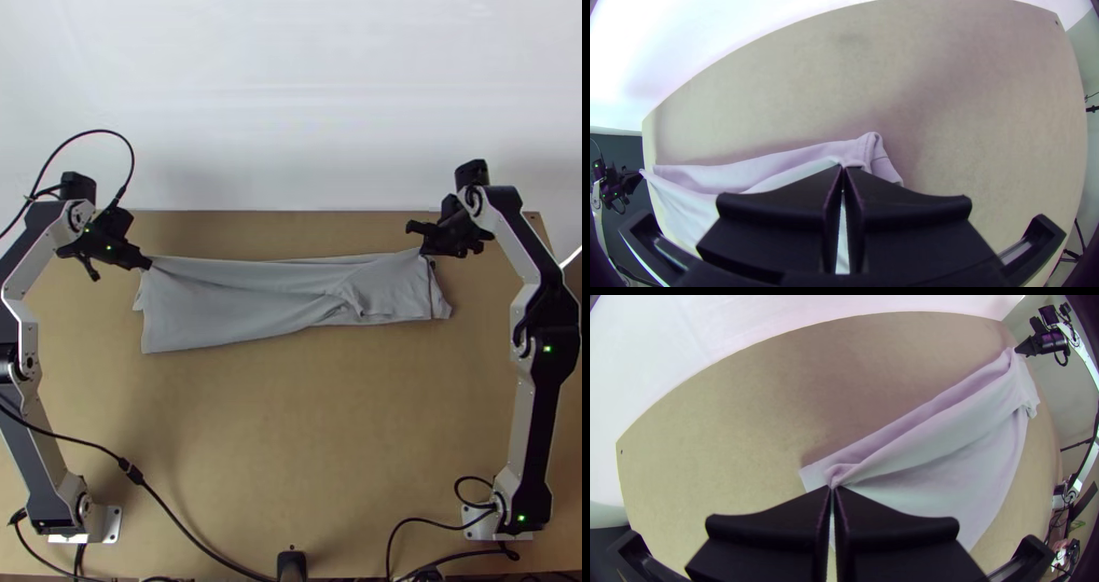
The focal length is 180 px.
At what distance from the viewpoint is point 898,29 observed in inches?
5.39

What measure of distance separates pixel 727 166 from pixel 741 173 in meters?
0.023

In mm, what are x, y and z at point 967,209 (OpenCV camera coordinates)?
(34, 24, 37)

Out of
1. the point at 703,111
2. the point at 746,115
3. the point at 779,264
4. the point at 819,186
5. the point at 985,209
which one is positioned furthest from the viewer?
the point at 703,111

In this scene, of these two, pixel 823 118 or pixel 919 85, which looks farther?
pixel 823 118

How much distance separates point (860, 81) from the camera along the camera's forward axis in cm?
14.4

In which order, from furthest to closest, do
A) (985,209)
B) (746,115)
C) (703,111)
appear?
(703,111) > (746,115) > (985,209)

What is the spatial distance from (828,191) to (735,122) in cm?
17.2

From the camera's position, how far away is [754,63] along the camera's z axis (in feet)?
0.584

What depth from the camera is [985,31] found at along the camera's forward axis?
0.113 m

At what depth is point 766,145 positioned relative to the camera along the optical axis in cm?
16.7

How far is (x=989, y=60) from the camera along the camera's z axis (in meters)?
0.112

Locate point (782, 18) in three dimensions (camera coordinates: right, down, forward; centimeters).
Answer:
(-6.8, -11.3, 17.2)

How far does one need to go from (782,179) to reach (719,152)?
118mm

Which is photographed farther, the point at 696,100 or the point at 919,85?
the point at 696,100

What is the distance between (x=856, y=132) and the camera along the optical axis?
0.470ft

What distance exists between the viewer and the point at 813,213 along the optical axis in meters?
0.038

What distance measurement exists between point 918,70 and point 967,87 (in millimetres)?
44

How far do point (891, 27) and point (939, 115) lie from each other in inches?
3.31

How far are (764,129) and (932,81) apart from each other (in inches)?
6.21

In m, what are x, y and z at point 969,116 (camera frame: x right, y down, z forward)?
(0.098, -0.003, 0.118)

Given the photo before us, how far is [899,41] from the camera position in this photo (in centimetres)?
13.6
